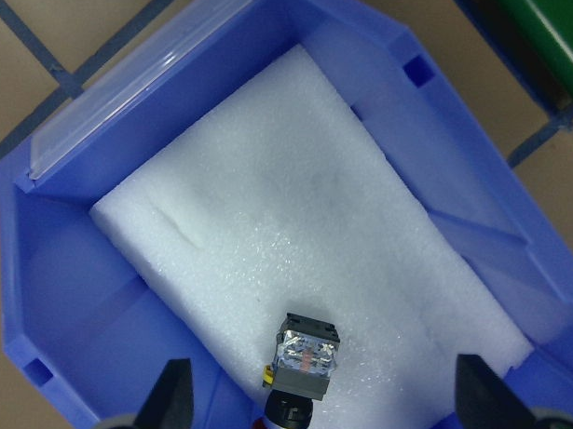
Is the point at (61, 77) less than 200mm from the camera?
No.
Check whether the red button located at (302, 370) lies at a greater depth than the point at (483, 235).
Yes.
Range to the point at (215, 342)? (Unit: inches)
Looks like 11.1in.
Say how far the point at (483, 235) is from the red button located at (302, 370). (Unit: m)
About 0.127m.
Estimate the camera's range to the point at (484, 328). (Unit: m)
Approximately 0.281m.
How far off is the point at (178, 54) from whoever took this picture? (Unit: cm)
It's roughly 22.7cm from the lens.
